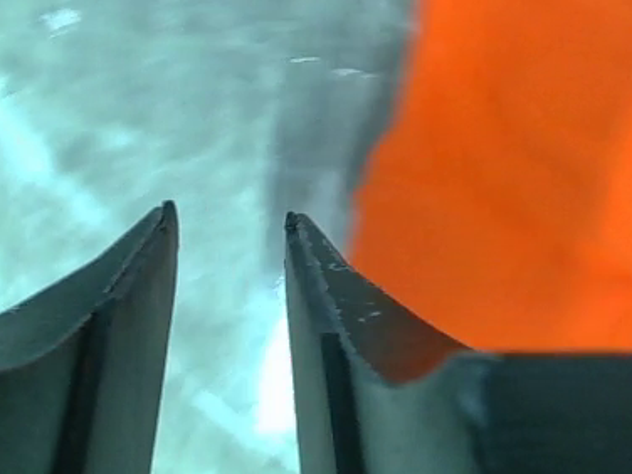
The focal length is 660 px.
the orange t-shirt at (579, 44) distance from viewpoint - 7.4 in
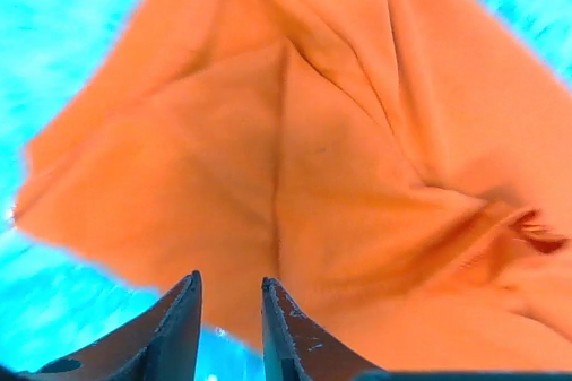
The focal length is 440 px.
the orange cloth at (340, 185) distance from viewpoint - 8.2 in
